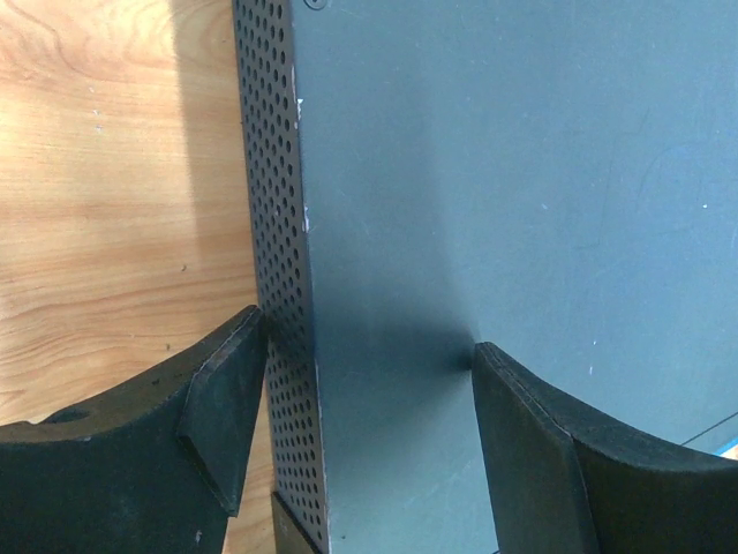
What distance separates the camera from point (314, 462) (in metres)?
0.13

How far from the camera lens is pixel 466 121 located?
136mm

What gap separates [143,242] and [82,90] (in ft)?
0.13

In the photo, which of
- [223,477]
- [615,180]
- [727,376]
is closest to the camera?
[223,477]

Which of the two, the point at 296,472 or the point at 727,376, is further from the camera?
the point at 727,376

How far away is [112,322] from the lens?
0.14m

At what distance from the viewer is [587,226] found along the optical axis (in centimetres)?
16.9

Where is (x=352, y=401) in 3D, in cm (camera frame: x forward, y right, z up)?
(13.0, -0.4, -3.2)

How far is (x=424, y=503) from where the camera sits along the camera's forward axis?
148mm

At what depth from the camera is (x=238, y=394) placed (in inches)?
3.95

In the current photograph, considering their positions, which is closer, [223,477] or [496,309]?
[223,477]

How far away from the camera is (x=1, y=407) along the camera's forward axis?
12.7cm

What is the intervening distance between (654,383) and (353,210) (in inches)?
6.47

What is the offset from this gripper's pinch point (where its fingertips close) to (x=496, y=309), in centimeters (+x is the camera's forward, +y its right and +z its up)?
(0.3, 3.7, 1.0)

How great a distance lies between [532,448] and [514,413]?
0.01 metres

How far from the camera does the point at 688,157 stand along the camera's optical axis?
0.20 m

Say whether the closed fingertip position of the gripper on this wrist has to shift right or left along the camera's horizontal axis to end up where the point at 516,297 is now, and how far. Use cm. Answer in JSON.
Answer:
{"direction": "right", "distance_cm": 4.4}

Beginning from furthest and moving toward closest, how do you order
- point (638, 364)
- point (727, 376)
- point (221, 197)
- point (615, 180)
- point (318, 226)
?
point (727, 376)
point (638, 364)
point (615, 180)
point (221, 197)
point (318, 226)

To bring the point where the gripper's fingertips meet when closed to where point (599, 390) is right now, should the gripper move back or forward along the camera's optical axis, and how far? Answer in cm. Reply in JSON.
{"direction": "forward", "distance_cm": 3.8}

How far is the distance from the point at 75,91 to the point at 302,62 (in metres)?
0.06

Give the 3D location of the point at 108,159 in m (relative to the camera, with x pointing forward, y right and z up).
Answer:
(0.132, -0.068, 0.031)

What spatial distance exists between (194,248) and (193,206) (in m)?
0.01

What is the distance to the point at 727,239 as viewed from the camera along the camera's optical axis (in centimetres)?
22.2

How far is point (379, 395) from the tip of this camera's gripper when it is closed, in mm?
19

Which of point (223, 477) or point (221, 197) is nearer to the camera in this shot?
point (223, 477)

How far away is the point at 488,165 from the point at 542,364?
7.1 centimetres

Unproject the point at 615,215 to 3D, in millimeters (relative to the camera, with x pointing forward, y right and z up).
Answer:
(176, 88, 22)
